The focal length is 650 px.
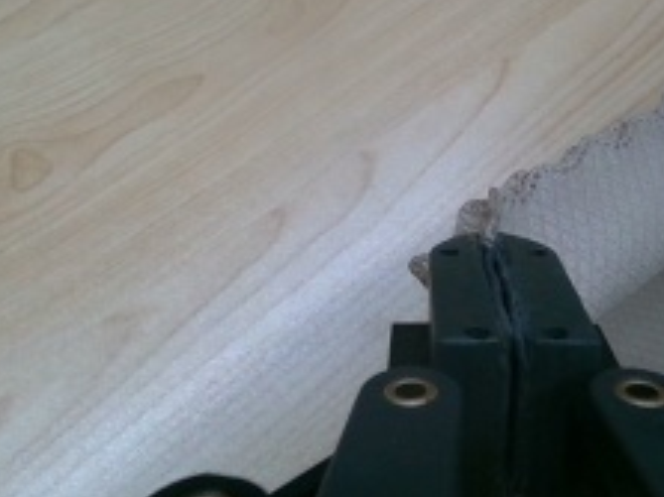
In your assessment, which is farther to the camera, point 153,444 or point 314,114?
point 314,114

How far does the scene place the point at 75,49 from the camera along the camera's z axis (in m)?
0.22

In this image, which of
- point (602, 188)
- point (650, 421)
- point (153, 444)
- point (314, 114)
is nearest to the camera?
point (650, 421)

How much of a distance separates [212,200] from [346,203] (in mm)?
39

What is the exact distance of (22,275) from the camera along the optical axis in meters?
0.18

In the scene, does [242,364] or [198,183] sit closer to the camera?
[242,364]

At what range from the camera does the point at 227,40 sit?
0.740 ft

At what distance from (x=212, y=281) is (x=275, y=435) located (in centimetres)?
4.6

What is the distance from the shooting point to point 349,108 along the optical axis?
8.31 inches

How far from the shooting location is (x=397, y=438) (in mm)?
64

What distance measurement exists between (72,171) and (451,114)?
116mm

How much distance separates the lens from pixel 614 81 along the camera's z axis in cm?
21.7

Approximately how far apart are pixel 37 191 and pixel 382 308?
0.10 metres

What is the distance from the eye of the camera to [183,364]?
6.69 inches

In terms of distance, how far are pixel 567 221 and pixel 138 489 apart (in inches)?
4.49

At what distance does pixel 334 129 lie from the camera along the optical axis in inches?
8.14

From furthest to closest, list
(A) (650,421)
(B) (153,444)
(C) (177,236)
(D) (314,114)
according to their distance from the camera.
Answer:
(D) (314,114)
(C) (177,236)
(B) (153,444)
(A) (650,421)

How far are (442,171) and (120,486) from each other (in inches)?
4.80

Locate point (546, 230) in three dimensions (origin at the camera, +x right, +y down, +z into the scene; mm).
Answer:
(38, -3, 111)

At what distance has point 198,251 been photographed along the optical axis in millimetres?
186

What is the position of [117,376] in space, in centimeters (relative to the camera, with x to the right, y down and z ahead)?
(-5.2, 3.2, 16.9)

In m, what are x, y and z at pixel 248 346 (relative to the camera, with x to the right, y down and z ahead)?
(-0.021, 0.025, 0.172)

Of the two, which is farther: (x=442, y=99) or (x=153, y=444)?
(x=442, y=99)
